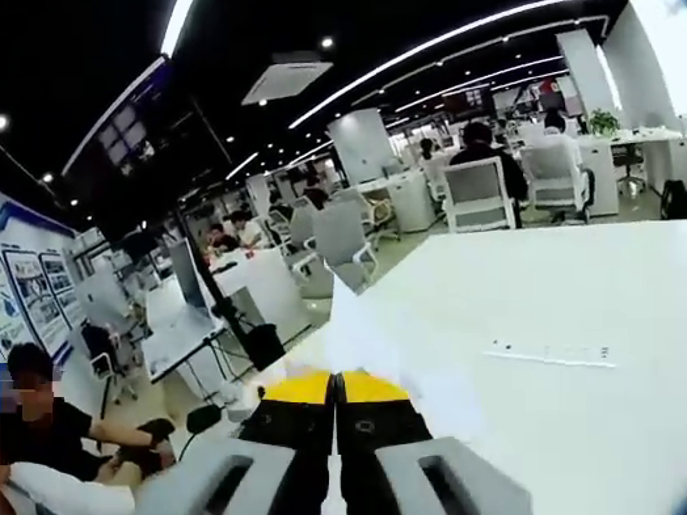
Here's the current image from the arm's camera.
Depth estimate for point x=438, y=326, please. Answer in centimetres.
32.8 centimetres.
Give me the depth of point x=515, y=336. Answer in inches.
9.7 inches.
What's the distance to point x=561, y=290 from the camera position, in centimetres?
26.5 centimetres.
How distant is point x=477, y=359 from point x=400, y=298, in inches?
7.9 inches.
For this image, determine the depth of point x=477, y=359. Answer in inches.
9.7 inches.
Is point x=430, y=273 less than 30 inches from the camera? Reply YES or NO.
YES.
